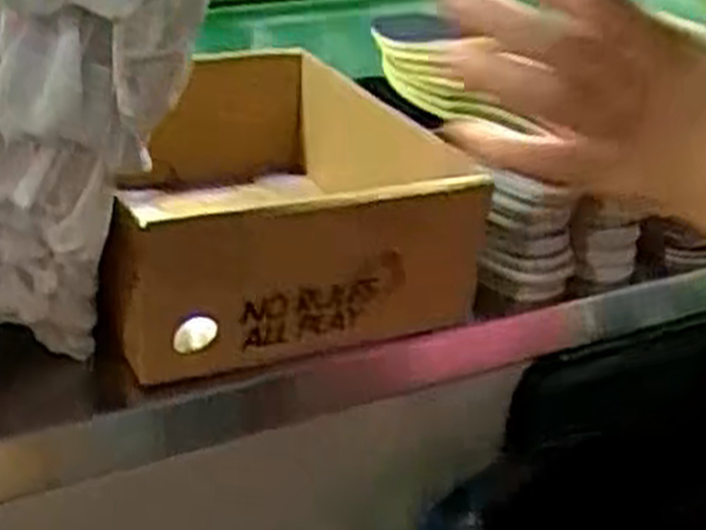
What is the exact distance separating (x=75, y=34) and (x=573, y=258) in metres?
0.37

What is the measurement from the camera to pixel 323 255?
0.56 m

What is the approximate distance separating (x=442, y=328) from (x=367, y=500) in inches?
10.64

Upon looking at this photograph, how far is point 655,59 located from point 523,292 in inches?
12.25

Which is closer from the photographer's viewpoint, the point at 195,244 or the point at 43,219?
the point at 43,219

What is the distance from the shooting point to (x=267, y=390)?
0.60m

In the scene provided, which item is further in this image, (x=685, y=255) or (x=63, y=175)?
(x=685, y=255)

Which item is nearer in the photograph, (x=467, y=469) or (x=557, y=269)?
(x=557, y=269)

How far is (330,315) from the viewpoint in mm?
595

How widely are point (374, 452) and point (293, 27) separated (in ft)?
2.11

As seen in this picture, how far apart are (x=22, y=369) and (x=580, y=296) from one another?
0.35 meters

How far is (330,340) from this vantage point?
1.989ft

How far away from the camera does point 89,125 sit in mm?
433

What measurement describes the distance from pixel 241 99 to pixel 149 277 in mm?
289

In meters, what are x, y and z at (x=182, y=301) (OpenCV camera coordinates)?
(-0.092, 0.020, 0.572)

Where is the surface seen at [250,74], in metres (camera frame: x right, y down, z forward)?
(-0.080, -0.148, 0.824)

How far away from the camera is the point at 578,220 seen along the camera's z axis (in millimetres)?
652

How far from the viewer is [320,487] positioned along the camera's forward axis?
825 mm

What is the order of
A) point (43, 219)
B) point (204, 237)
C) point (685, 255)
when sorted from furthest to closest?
point (685, 255), point (204, 237), point (43, 219)

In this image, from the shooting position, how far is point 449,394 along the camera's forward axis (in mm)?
815

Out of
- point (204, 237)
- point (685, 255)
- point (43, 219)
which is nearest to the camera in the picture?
point (43, 219)

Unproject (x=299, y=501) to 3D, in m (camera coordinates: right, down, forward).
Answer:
(-0.042, 0.184, 0.826)

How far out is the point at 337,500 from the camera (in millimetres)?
854
